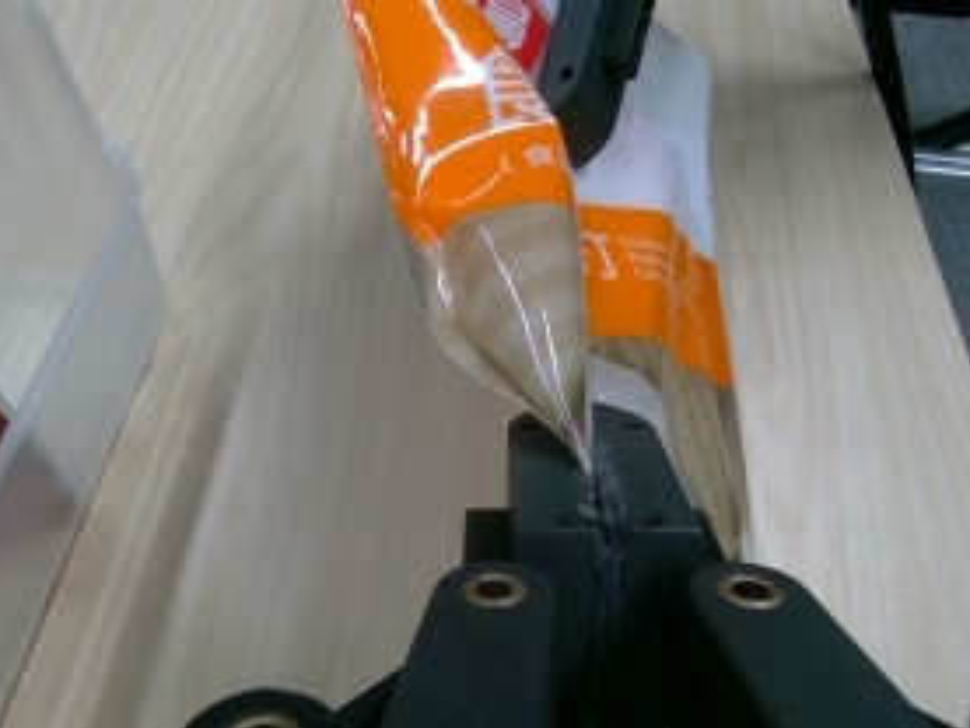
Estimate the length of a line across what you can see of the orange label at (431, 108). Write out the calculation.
Physical size ≈ 2.5 cm
Endpoints: (376, 123), (532, 83)
Size in pixels = √((532 - 376)² + (123 - 83)²) = 161 px
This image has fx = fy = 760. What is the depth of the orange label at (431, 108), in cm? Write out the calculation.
Distance = focal length × physical size / size in pixels = 760 × 2.5 / 161 = 11.8 cm
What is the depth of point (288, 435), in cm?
21.8
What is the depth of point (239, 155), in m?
0.285
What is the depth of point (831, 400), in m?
0.234
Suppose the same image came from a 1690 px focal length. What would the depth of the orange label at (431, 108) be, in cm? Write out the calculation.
Distance = focal length × physical size / size in pixels = 1690 × 2.5 / 161 = 26.2 cm
